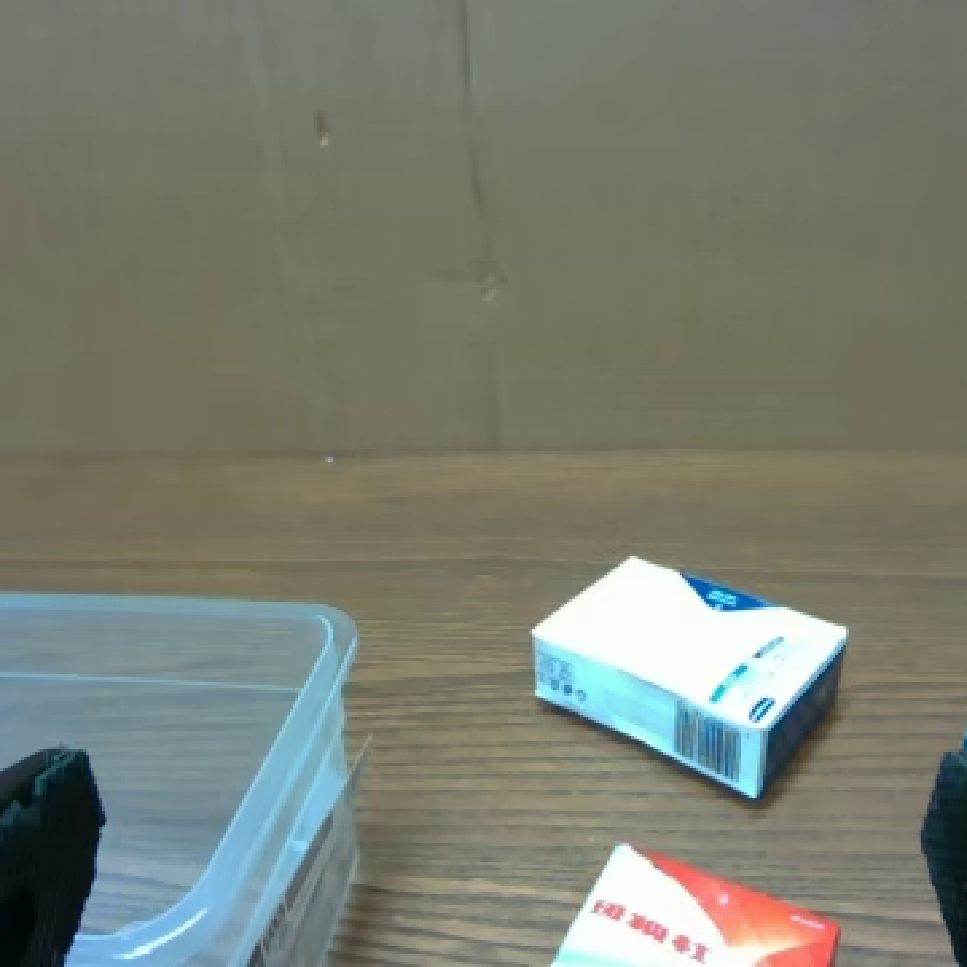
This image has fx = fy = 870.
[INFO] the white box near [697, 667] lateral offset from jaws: right: 8 centimetres
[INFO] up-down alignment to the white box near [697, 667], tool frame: down: 14 centimetres
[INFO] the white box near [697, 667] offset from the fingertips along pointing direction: 21 centimetres
